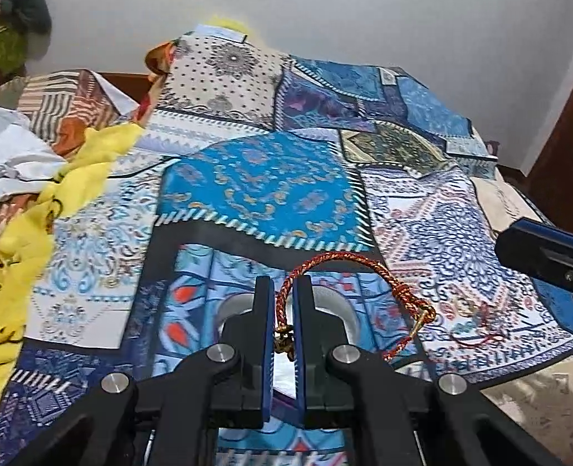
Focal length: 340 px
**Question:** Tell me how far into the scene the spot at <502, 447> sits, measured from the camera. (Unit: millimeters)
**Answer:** 49 millimeters or so.

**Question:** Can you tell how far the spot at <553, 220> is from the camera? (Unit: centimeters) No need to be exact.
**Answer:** It's about 165 centimeters away.

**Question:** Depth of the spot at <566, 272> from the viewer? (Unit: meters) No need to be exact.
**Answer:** 0.10 meters from the camera.

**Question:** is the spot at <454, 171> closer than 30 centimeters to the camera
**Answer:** no

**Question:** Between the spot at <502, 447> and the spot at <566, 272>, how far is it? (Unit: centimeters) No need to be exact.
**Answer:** Approximately 9 centimeters.

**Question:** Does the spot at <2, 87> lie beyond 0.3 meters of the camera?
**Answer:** yes

